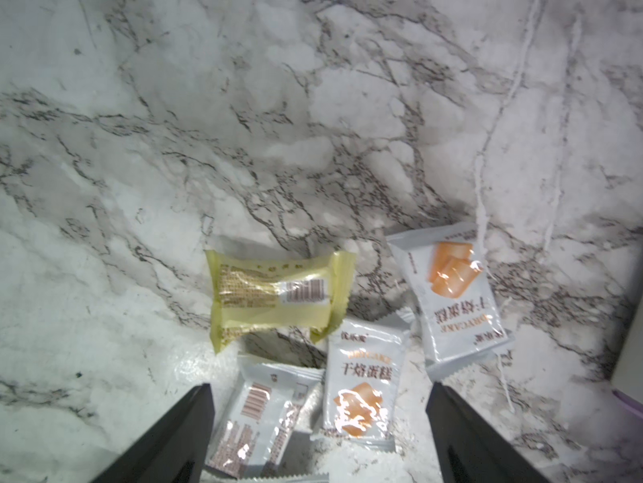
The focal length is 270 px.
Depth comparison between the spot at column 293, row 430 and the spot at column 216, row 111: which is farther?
The farther one is the spot at column 293, row 430.
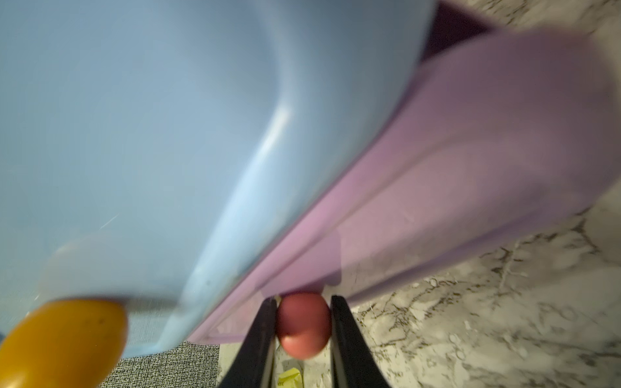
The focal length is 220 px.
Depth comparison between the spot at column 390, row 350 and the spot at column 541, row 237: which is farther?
The farther one is the spot at column 390, row 350.
